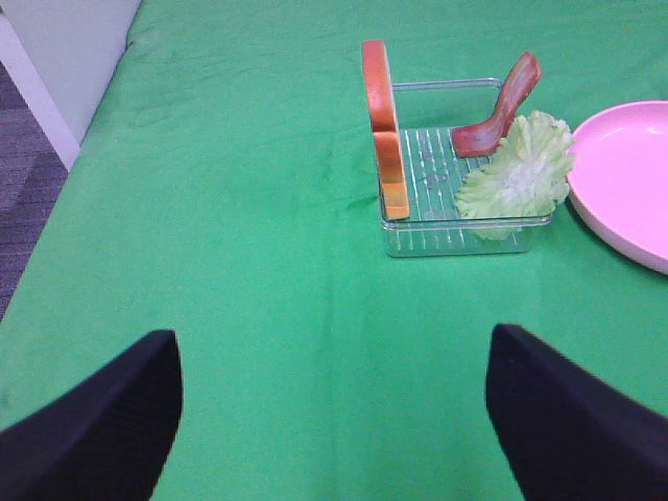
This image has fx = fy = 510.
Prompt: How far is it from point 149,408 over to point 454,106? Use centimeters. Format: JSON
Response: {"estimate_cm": 49.4}

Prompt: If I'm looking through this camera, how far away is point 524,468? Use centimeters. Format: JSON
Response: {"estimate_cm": 10.3}

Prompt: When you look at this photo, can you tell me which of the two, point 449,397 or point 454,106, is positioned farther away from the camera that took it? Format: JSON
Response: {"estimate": "point 454,106"}

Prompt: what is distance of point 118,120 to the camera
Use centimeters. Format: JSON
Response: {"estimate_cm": 58.9}

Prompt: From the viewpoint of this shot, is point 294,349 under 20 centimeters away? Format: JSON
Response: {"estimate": false}

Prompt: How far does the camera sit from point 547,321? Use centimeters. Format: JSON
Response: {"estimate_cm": 39.8}

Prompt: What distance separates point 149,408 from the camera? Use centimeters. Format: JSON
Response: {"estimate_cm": 10.1}

